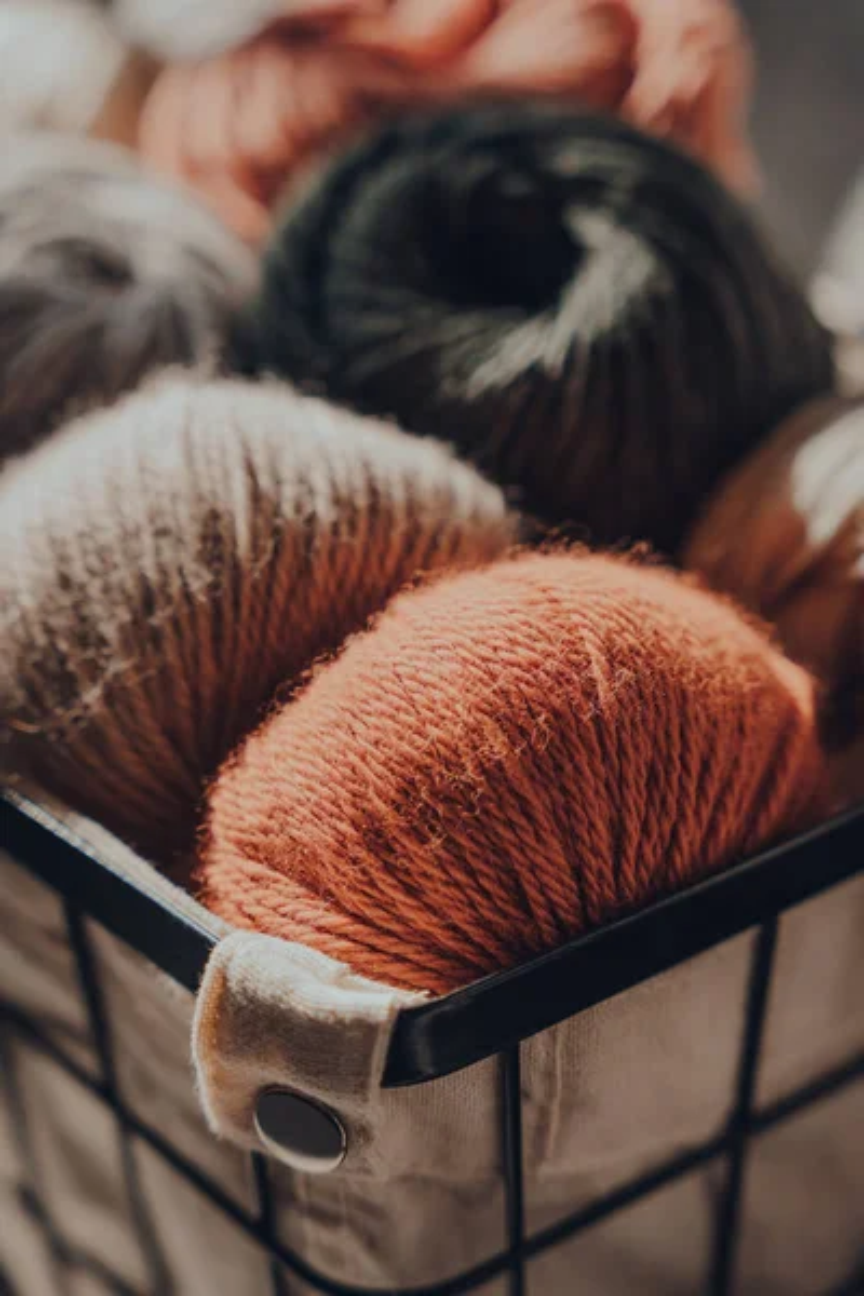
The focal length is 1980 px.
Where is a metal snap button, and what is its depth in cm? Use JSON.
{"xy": [301, 1130], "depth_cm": 27.2}
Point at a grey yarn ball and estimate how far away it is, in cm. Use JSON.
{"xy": [543, 312], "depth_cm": 37.6}
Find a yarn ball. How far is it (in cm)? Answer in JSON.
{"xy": [513, 770], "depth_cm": 28.6}
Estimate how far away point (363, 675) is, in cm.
30.1
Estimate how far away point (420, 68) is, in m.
0.467
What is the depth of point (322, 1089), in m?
0.263
